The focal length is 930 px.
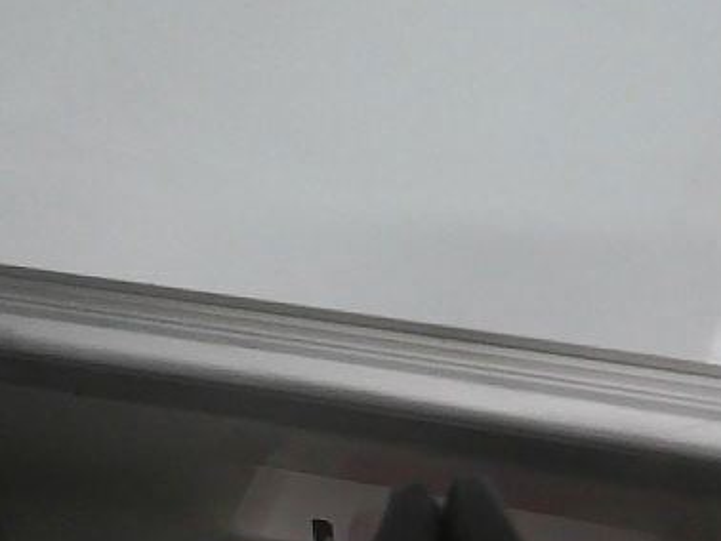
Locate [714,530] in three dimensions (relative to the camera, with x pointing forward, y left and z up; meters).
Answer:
(0.219, -0.086, -0.063)

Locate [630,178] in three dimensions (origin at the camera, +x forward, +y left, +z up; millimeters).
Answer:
(203, -60, 21)

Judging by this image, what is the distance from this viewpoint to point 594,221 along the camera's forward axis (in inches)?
8.06

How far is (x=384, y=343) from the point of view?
0.213 meters

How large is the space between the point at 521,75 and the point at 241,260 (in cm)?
7.9

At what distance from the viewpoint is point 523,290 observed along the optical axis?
20.8cm

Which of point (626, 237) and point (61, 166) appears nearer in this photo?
point (626, 237)

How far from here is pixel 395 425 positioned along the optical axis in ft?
0.701

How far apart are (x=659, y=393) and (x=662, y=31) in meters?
0.080

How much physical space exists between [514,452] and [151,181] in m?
0.109

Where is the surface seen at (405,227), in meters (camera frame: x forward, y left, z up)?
(0.217, -0.010, 0.010)

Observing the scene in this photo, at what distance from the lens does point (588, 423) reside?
0.652 feet

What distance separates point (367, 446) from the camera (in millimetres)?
224

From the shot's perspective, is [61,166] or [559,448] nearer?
[559,448]

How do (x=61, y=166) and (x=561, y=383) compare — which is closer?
(x=561, y=383)

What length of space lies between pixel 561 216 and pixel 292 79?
0.238 feet

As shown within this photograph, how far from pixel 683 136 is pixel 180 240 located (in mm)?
120

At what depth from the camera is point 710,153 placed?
19.9 cm

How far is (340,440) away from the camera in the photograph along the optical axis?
0.226 meters

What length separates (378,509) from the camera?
27.5 cm

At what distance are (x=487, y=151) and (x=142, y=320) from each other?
3.63 inches
